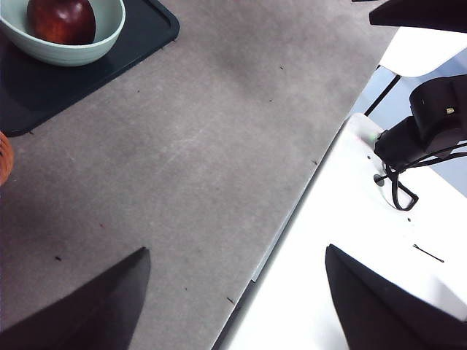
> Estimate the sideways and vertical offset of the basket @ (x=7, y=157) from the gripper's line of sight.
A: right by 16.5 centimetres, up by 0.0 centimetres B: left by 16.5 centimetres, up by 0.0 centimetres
B
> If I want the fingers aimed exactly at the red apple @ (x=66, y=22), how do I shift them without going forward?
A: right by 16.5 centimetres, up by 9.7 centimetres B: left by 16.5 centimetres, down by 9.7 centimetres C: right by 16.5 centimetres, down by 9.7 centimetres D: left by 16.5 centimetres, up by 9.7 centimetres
D
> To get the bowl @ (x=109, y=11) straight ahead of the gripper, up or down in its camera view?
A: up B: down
A
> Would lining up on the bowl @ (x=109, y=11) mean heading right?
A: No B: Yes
A
